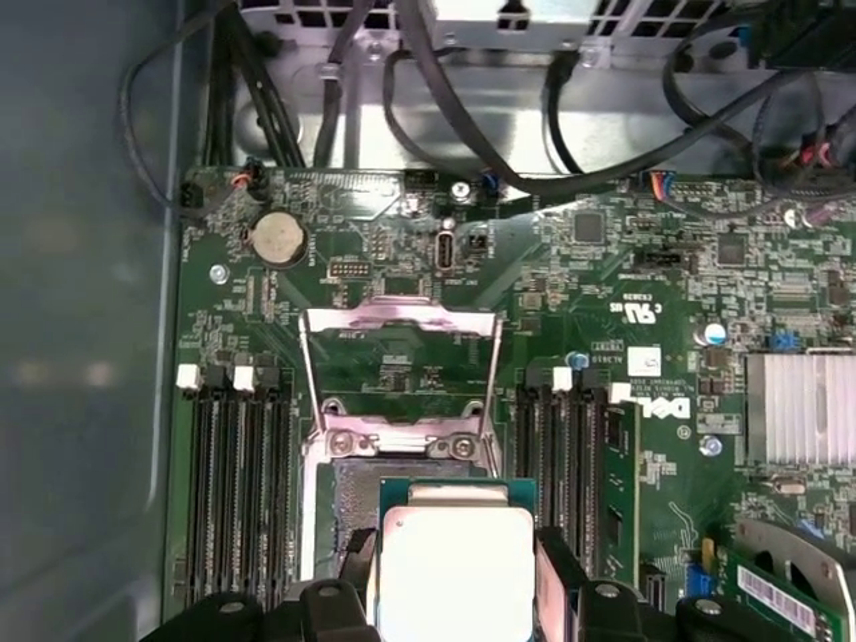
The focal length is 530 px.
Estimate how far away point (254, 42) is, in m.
0.229
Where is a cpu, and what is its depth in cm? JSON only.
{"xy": [455, 551], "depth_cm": 14.7}
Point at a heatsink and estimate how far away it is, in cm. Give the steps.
Location: (801, 408)
Opposite edges: (801, 355), (801, 463)
Apparent size = 463 - 355 = 108 px
Physical size: about 4.1 cm
Distance from the camera = focal length * physical size / apparent size = 530 * 4.1 / 108 = 20.1 cm
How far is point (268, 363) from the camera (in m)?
0.208
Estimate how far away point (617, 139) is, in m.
0.230
